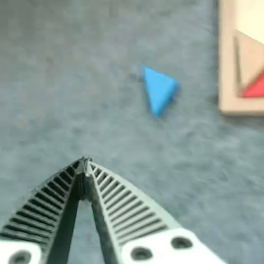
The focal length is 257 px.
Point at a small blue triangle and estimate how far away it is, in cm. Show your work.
Pixel: (160, 89)
Opposite edges: (146, 92), (177, 84)
Size in pixels = √((177 − 146)² + (92 − 84)²) = 32 px
Actual size ≈ 2.4 cm
Depth = focal length × actual size ÷ size in pixels = 257 × 2.4 ÷ 32 = 19.3 cm
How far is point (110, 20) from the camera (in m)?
0.261
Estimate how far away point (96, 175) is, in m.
0.115
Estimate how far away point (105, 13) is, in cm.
26.7
